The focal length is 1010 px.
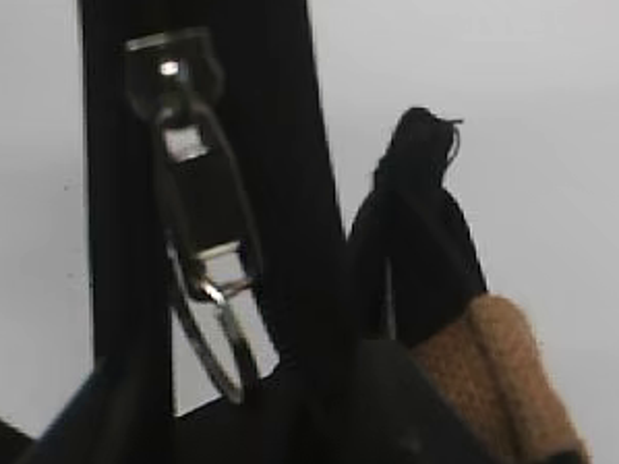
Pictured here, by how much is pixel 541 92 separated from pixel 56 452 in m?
0.377

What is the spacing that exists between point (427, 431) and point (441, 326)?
83mm

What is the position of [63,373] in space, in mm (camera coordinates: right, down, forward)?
(-86, 49, 351)

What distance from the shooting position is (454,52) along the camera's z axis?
1.457 feet

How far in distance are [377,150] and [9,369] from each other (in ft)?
0.552

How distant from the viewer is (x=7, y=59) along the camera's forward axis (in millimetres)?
410

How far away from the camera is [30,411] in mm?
343

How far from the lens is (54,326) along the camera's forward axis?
359 mm

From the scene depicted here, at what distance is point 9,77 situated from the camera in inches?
15.97

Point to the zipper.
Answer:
(205, 199)

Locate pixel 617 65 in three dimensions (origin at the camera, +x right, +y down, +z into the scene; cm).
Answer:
(13.5, -7.3, 45.2)

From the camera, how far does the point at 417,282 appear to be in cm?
18.0

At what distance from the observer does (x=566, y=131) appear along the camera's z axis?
0.431m

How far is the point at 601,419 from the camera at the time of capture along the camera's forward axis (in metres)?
0.372
